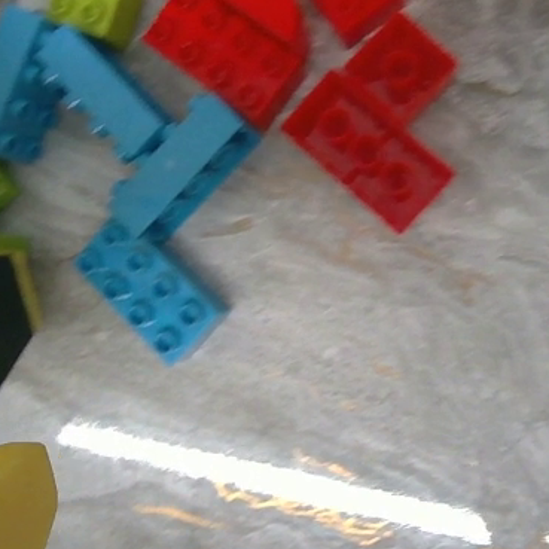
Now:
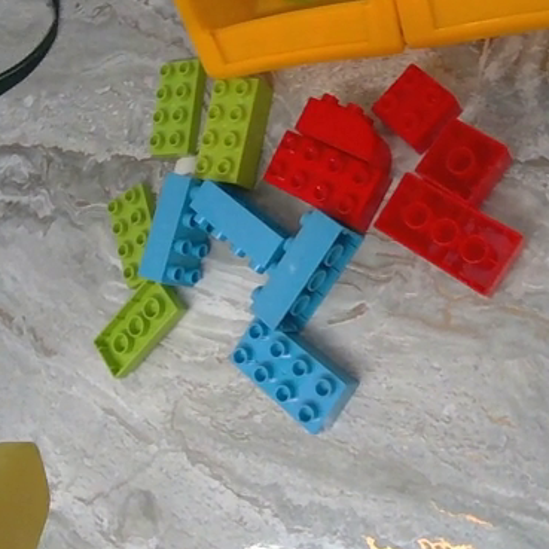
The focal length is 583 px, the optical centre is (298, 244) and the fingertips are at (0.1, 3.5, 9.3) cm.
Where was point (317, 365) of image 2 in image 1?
[185, 286]
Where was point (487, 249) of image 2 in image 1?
[408, 180]
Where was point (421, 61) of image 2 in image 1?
out of view
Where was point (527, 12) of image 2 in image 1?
out of view
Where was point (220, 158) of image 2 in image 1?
out of view
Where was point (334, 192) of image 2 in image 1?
[235, 76]
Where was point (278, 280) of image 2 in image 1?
[150, 176]
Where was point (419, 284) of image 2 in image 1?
[319, 207]
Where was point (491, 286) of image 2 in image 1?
[403, 223]
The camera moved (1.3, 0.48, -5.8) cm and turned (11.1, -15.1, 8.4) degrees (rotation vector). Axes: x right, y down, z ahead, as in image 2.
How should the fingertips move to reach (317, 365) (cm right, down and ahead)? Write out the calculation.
Match in image 1: (185, 286)
Lens distortion: small
With the camera's turn undone = (185, 286) rotated by (-11.1, 15.1, -8.4) degrees = (355, 407)
Shift in y = 407 - 365 = 42 px
Pixels from centre = 407 - 244 = 163 px
Depth = (focal length × move down - pixels from centre × move ahead) / shift = (583 × 0.48 - 163 × (-5.8)) / 42 = (279.84 - (-945.4)) / 42 = 1225.24 / 42 = 29.2 cm
Right of the camera = (x - centre x) × depth / focal length = (317 - 298) × 29.2 / 583 = 1.0 cm
Down from the camera = (y - centre y) × depth / focal length = (365 - 244) × 29.2 / 583 = 6.1 cm
Offset = (right, down, depth) - fingertips = (1.0, 6.1, 29.2) - (0.1, 3.5, 9.3) = (0.9, 2.6, 19.9) cm
Would the fingertips close on that exact spot? no
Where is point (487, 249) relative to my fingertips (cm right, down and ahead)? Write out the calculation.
Match in image 1: (408, 180)
Lens distortion: small
With the camera's turn undone = (408, 180) rotated by (-11.1, 15.1, -8.4) degrees = (575, 264)
Shift in x = 575 - 487 = 88 px
Pixels from centre = 575 - 298 = 277 px
Depth = (focal length × move right - pixels from centre × move ahead) / shift = (583 × 1.3 - 277 × (-5.8)) / 88 = (757.9 - (-1606.6)) / 88 = 2364.5 / 88 = 26.9 cm
Right of the camera = (x - centre x) × depth / focal length = (487 - 298) × 26.9 / 583 = 8.7 cm
Down from the camera = (y - centre y) × depth / focal length = (249 - 244) × 26.9 / 583 = 0.2 cm
Offset = (right, down, depth) - fingertips = (8.7, 0.2, 26.9) - (0.1, 3.5, 9.3) = (8.6, -3.3, 17.6) cm
Would the fingertips close on that exact spot? no
